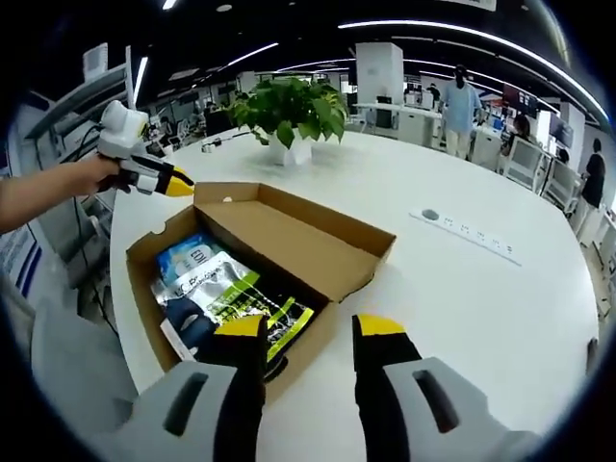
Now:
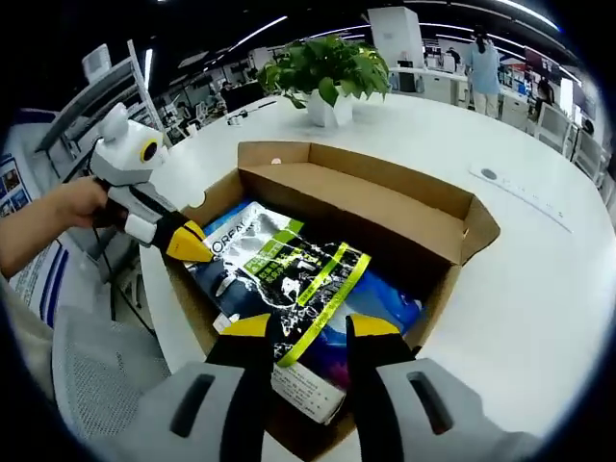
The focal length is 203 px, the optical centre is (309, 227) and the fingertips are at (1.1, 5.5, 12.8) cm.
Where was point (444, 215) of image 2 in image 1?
[363, 254]
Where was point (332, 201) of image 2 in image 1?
[252, 244]
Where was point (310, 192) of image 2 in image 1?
[238, 235]
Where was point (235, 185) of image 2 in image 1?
[189, 219]
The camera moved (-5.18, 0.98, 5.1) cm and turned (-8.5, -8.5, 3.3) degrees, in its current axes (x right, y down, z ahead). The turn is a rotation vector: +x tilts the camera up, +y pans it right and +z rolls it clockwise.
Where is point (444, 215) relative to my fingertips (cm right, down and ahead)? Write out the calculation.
In image 1: (363, 254)
Lens distortion: too large to triangulate
Estimated depth ≈ 21.5 cm
Right of the camera ≈ 17.0 cm
Down from the camera ≈ -1.6 cm
Offset = (right, down, depth) - fingertips = (17.0, -1.6, 21.5) - (1.1, 5.5, 12.8) = (15.9, -7.1, 8.7) cm
Between the fingers? no
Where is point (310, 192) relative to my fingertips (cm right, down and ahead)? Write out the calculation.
In image 1: (238, 235)
Lens distortion: too large to triangulate
Estimated depth ≈ 19.6 cm
Right of the camera = (x - centre x) · depth / focal length = (310 - 309) · 19.6 / 203 = 0.1 cm
Down from the camera = (y - centre y) · depth / focal length = (192 - 227) · 19.6 / 203 = -3.4 cm
Offset = (right, down, depth) - fingertips = (0.1, -3.4, 19.6) - (1.1, 5.5, 12.8) = (-1.0, -8.9, 6.8) cm
Between the fingers? no
